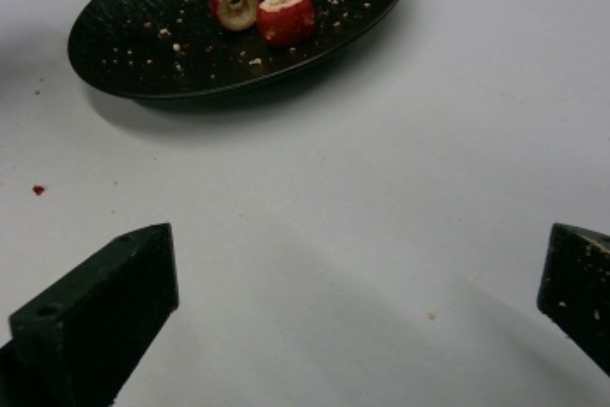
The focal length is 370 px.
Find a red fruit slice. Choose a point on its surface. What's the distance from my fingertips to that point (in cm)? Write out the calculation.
Where the fingertips would meet: at (351, 229), depth ~ 11.2 cm
Red fruit slice: at (275, 16), depth ~ 18.4 cm
Forward = object depth - fingertip depth = 18.4 - 11.2 = 7.2 cm
Right of the fingertips ~ -3.2 cm
Down from the fingertips ~ -10.0 cm
Total distance = sqrt(forward**2 + right**2 + down**2) = sqrt(7.2**2 + (-3.2)**2 + (-10.0)**2) = 12.7 cm
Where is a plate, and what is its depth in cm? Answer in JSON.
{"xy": [152, 50], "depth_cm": 22.0}
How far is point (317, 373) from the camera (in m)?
0.113
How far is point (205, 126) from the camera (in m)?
0.190
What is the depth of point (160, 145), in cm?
18.7
